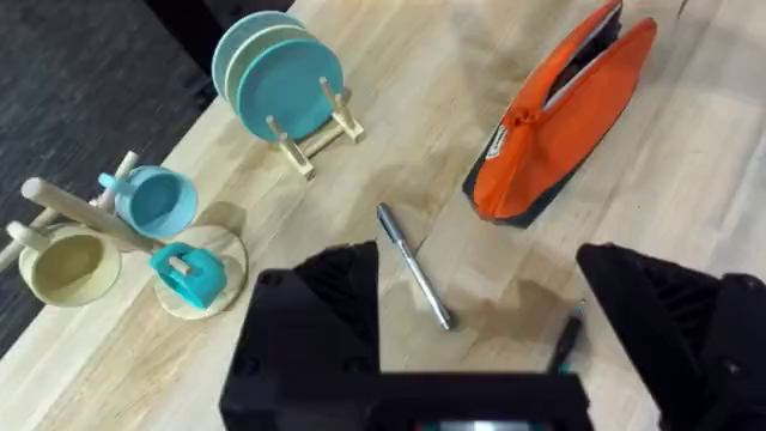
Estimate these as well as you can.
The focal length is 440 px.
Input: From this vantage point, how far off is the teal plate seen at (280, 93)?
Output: 432 mm
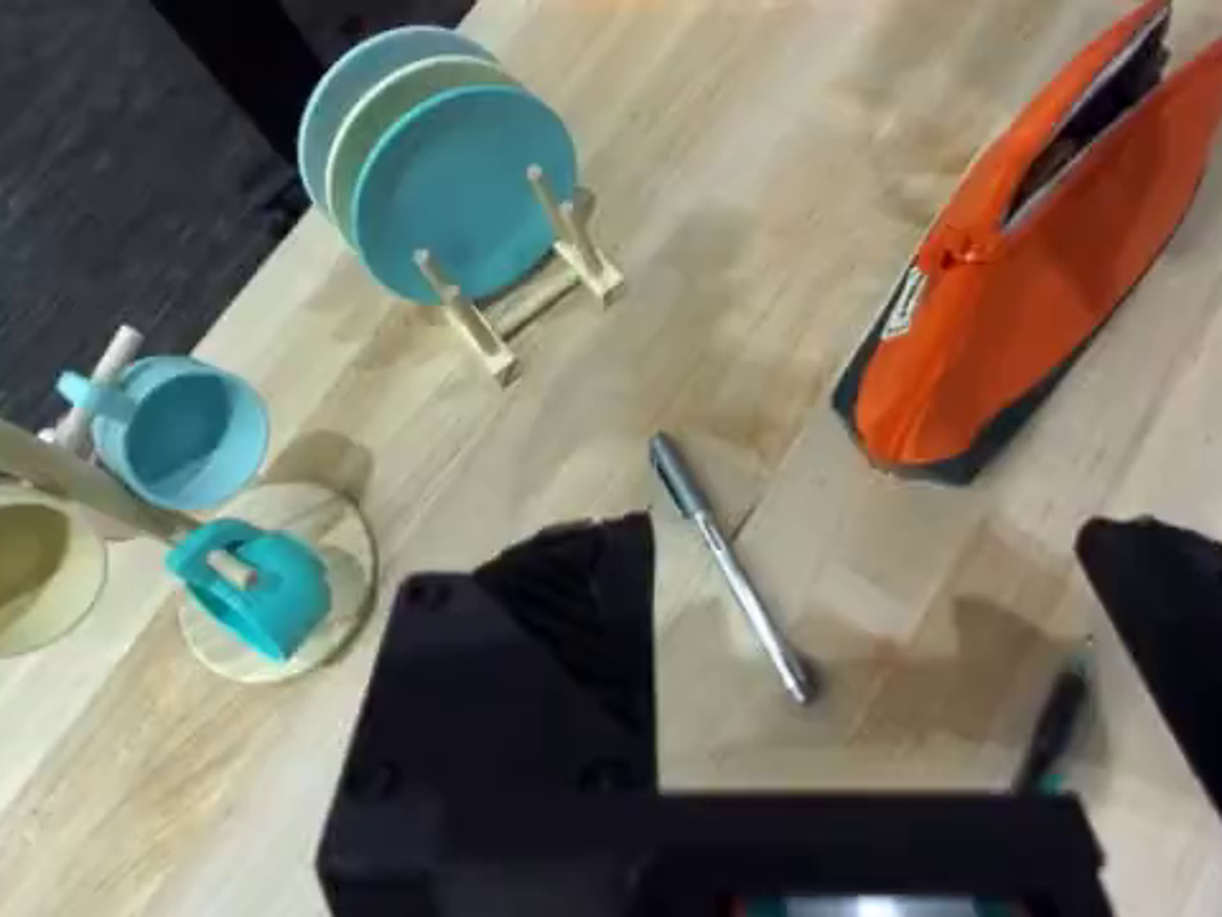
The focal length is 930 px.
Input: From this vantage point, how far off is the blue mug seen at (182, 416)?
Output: 360 mm
